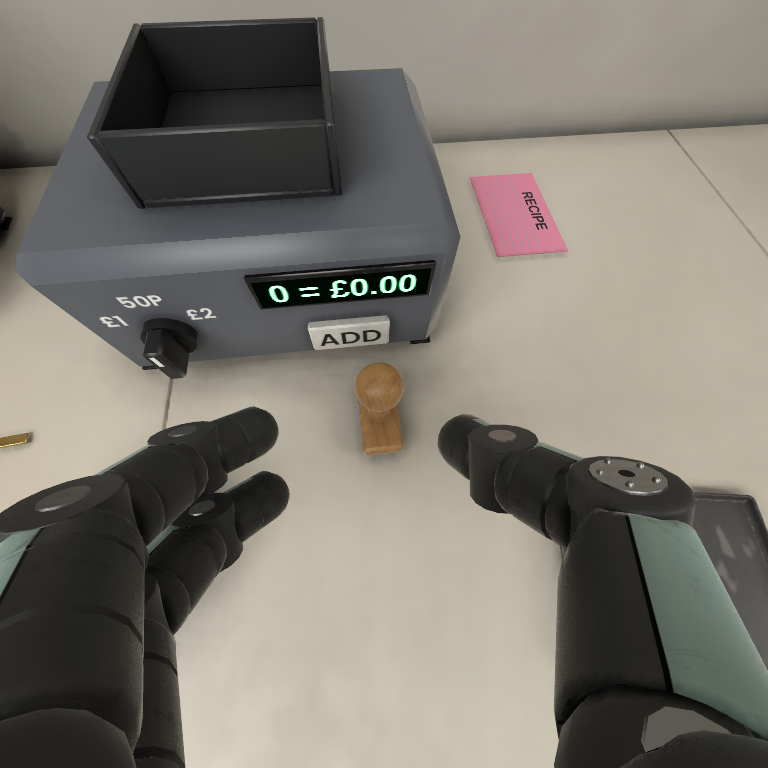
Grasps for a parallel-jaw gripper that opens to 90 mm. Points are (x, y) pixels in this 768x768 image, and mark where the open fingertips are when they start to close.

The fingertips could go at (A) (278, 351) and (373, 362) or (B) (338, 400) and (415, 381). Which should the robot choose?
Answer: B

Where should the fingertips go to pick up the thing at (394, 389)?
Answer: [[341, 398], [416, 398]]

